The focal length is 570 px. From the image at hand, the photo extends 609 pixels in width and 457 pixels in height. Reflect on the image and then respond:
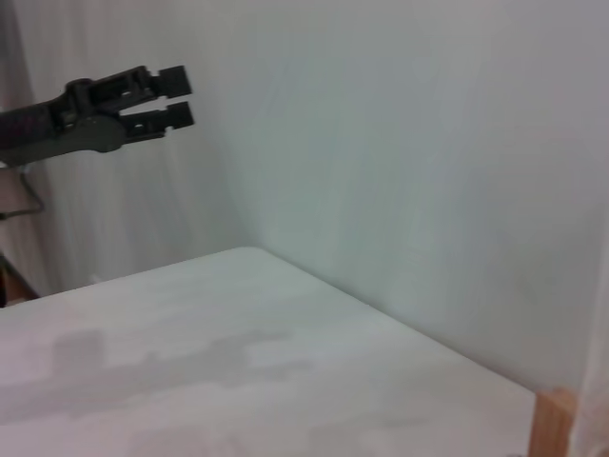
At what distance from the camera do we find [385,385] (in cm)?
53.4

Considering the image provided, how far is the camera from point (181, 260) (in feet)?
3.488

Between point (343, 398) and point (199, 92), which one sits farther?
point (199, 92)

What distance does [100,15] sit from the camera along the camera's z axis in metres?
1.076

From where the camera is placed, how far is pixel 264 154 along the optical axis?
2.529 ft

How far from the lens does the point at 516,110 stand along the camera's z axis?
46.8 centimetres

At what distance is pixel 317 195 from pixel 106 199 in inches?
29.83

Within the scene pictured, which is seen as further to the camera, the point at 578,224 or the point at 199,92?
the point at 199,92

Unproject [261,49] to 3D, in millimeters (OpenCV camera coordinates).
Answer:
(-62, -224, 720)

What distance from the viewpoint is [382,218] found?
624mm

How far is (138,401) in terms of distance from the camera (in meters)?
0.530

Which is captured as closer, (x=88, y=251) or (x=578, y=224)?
(x=578, y=224)

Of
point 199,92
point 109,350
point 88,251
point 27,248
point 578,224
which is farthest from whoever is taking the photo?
point 27,248

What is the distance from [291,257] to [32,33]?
105.5 cm

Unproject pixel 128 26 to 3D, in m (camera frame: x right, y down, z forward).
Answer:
(-0.312, -0.349, 0.996)

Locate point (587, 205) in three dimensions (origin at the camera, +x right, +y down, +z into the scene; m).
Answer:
(0.209, -0.019, 0.440)

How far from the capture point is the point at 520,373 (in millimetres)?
528

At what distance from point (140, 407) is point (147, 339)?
11.6cm

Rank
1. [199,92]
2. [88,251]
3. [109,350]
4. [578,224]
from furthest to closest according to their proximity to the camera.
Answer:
[88,251] → [199,92] → [109,350] → [578,224]

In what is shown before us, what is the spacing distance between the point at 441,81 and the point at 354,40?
118 mm

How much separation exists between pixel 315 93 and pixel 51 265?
1.462m

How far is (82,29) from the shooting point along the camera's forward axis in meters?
1.165

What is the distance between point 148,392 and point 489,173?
1.205ft
